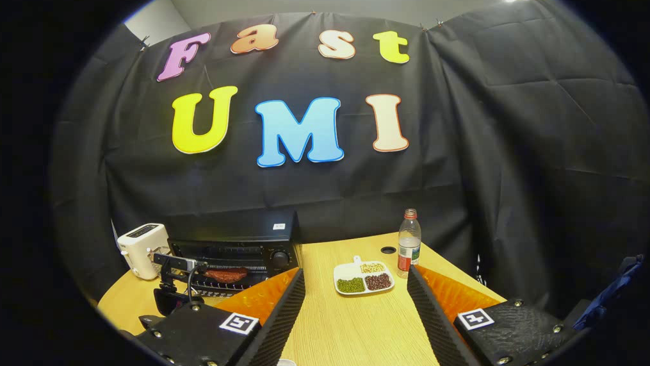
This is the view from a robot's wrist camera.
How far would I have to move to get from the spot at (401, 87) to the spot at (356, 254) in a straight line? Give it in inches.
30.1 inches
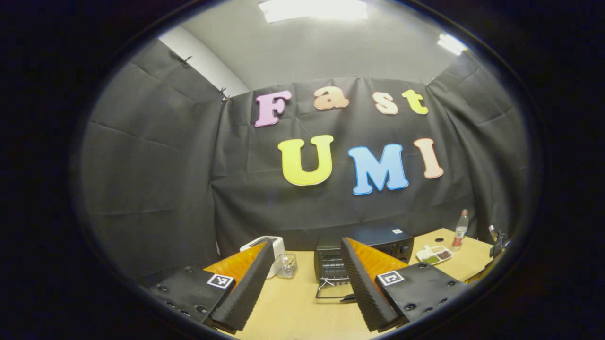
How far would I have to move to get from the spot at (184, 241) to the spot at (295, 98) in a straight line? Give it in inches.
55.4 inches
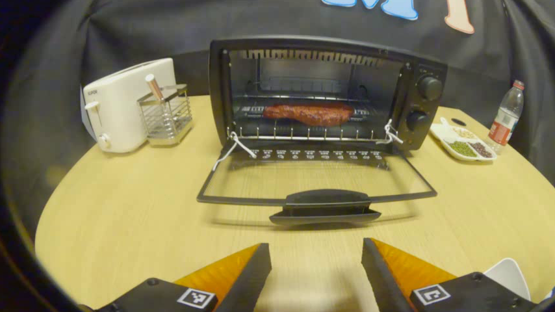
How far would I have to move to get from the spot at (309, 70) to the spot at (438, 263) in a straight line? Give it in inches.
20.8 inches
